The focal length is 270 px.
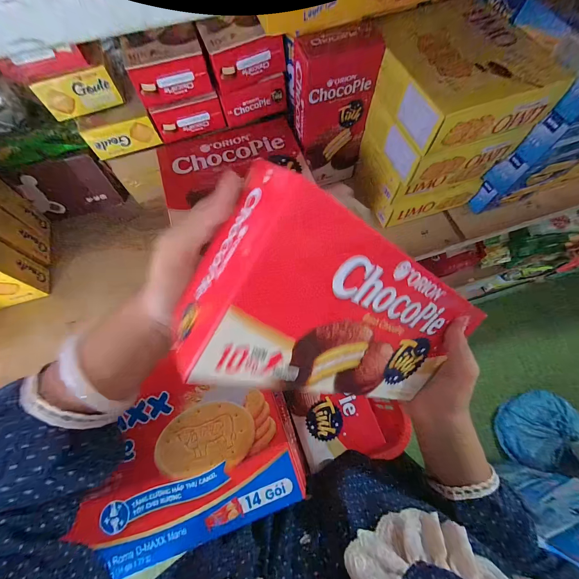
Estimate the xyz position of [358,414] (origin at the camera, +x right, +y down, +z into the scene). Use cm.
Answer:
(10.0, 18.2, 39.2)

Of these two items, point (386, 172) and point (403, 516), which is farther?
point (386, 172)

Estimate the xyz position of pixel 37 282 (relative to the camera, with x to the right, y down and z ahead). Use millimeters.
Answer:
(-448, -13, 479)

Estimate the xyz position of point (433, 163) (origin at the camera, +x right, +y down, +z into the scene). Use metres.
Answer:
(0.206, -0.181, 0.385)

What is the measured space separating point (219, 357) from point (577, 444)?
1781 mm

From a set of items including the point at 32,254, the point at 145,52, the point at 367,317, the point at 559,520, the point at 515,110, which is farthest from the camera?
the point at 559,520

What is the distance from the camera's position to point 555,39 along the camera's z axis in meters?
0.348

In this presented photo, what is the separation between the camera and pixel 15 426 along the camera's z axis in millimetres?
177

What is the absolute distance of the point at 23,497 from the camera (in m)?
0.172

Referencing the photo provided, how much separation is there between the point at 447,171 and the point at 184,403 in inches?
19.55

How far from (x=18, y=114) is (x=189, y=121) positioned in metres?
0.251

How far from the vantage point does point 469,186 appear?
509mm

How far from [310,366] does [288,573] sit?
17.3cm

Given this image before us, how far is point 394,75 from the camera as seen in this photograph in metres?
0.365

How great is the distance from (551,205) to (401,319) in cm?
63.7

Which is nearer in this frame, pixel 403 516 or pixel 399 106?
pixel 403 516

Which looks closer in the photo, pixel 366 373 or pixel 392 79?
pixel 366 373

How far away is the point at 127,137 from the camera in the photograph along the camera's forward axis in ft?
1.506

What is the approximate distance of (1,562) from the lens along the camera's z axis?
16.7 centimetres

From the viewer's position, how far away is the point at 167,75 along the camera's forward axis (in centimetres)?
41.2

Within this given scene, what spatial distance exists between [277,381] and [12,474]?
179mm

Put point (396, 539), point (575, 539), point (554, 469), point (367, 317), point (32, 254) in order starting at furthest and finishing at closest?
point (554, 469) > point (575, 539) > point (32, 254) > point (396, 539) > point (367, 317)

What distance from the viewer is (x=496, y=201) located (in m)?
0.514
